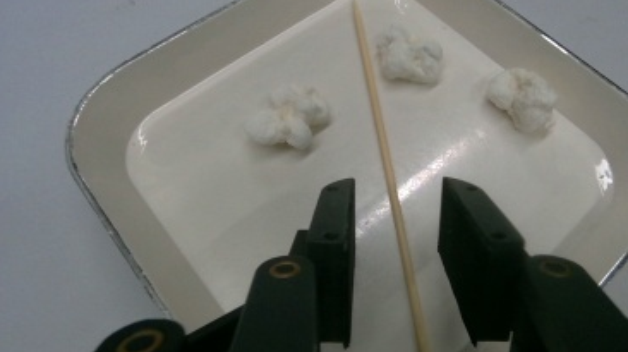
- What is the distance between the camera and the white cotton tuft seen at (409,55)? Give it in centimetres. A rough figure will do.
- Depth: 14 centimetres.
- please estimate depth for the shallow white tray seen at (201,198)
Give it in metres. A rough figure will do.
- Its depth is about 0.12 metres.
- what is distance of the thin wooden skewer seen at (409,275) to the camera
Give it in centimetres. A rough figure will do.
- About 11 centimetres from the camera.
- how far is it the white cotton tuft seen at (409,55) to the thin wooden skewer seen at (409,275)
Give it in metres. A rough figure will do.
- roughly 0.08 metres
